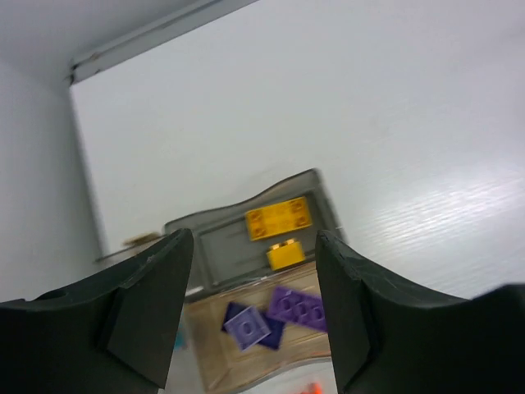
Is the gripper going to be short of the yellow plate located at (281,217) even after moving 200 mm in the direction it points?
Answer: no
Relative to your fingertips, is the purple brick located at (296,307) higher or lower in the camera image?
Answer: lower
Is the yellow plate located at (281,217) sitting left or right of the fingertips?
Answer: right
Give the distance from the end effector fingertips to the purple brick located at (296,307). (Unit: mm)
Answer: 191 mm
